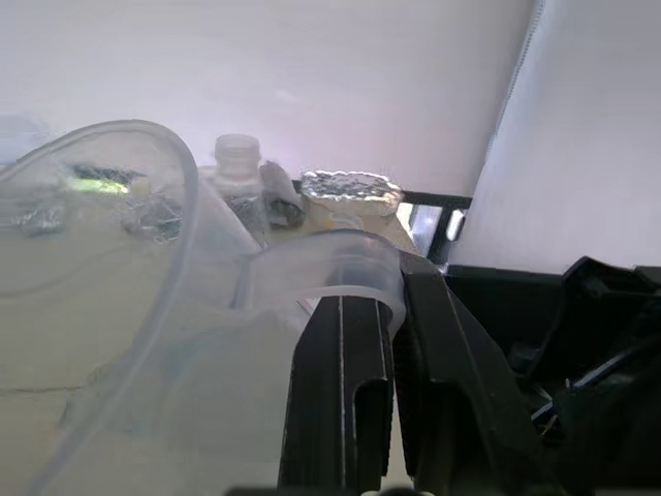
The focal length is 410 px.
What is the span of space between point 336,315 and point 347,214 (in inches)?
21.43

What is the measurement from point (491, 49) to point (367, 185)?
1.347ft

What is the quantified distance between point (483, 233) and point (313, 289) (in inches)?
37.66

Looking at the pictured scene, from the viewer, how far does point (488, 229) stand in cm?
94.9

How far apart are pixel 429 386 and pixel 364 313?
0.052 ft

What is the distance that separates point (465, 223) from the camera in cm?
93.5

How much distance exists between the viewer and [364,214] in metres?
0.62

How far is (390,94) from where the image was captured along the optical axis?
79.7 centimetres

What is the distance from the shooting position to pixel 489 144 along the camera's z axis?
87.5 cm

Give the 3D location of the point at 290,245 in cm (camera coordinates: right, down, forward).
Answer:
(-0.7, -0.1, 8.8)

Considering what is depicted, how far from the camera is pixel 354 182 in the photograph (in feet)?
2.17

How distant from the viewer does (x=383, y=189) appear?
65.2 cm

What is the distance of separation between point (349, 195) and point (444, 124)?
34.6 centimetres

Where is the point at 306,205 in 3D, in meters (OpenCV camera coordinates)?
(-0.024, -0.065, 0.598)

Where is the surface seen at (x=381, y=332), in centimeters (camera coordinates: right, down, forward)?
(1.0, 1.4, 6.6)

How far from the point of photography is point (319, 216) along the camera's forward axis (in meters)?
0.60

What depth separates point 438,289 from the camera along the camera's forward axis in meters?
0.08

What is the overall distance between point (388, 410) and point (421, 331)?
1.4cm
